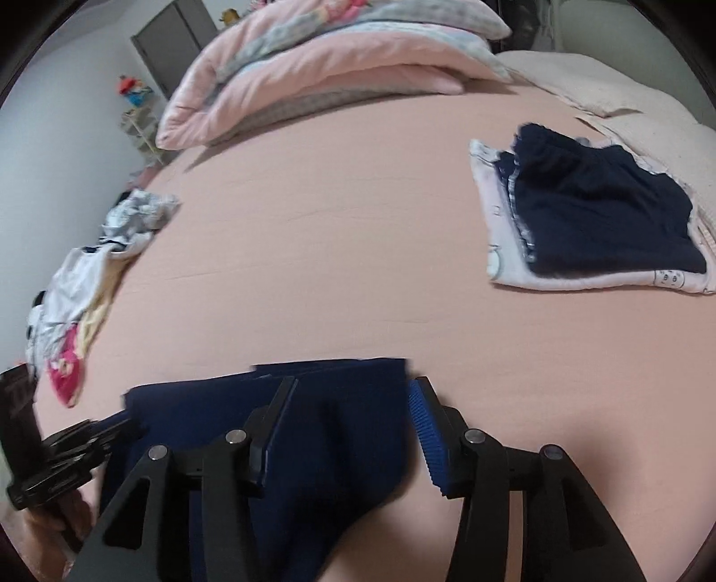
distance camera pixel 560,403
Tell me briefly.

It's 11.1 cm away.

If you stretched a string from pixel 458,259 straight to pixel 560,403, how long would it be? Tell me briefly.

approx 11.6 cm

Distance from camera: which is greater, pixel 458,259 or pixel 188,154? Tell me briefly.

Pixel 188,154 sits farther back.

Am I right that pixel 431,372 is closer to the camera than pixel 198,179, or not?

Yes

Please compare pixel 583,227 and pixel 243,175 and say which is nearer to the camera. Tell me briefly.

Pixel 583,227.

